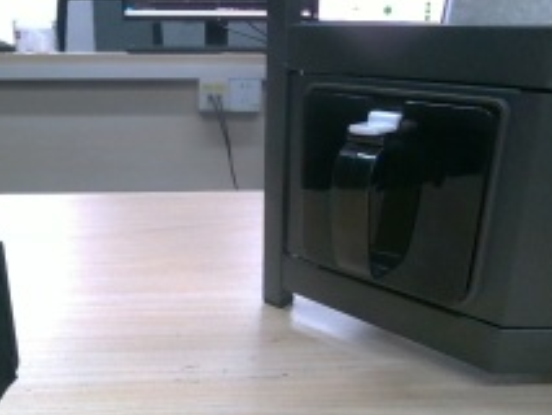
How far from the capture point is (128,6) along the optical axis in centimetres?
177.6

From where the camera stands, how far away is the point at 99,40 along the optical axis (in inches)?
88.41

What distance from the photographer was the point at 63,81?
4.907ft

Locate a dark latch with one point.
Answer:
(379, 203)

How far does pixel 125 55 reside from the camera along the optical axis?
150.5 cm

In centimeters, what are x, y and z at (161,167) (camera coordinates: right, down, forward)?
(-33.0, -11.5, 160.7)

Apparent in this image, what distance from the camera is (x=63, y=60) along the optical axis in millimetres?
1466

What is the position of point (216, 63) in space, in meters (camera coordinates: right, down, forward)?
(-0.165, -0.391, 1.543)

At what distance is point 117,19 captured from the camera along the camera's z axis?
7.256 ft

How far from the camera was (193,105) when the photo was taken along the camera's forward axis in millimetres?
1572

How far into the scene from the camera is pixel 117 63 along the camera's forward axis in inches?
58.89
